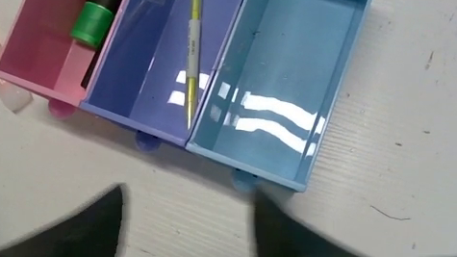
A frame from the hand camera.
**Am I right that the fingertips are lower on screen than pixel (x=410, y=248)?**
no

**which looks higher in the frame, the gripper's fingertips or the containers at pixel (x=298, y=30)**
the containers at pixel (x=298, y=30)

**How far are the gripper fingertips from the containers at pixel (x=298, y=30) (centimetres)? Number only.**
20.2

